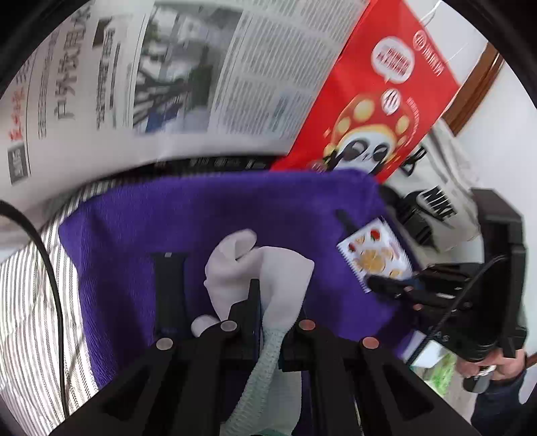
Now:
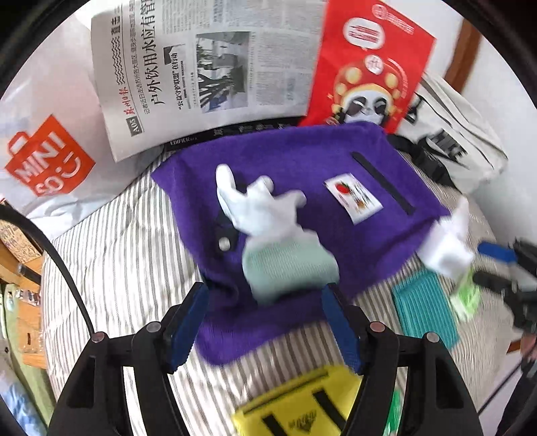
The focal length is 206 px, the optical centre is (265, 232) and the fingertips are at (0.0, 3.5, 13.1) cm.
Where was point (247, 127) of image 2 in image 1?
[201, 163]
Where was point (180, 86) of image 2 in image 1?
[105, 88]
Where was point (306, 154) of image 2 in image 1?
[280, 209]
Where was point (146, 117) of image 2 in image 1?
[40, 145]
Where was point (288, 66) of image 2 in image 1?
[284, 79]
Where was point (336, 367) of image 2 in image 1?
out of view
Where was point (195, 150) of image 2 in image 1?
[119, 198]
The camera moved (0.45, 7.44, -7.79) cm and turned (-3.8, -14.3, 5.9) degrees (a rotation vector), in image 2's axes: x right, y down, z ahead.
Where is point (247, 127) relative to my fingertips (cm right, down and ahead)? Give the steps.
Same point in image 1: (201, 163)
Lens distortion: too large to triangulate
Depth by eye ≈ 27.8 cm
Right of the camera ≈ -2.7 cm
Down from the camera ≈ -15.7 cm
From the fingertips = (right, down, depth) - fingertips = (-2.7, -15.7, 27.8) - (0.0, 3.5, 13.1) = (-2.7, -19.2, 14.7) cm
Between the fingers? no
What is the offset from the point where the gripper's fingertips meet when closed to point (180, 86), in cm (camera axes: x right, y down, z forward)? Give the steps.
Same point in image 1: (105, 88)
Lens distortion: too large to triangulate
Depth by eye ≈ 17.2 cm
Right of the camera ≈ -9.5 cm
Down from the camera ≈ -16.3 cm
From the fingertips = (right, down, depth) - fingertips = (-9.5, -16.3, 17.2) - (0.0, 3.5, 13.1) = (-9.5, -19.8, 4.1) cm
Between the fingers? no
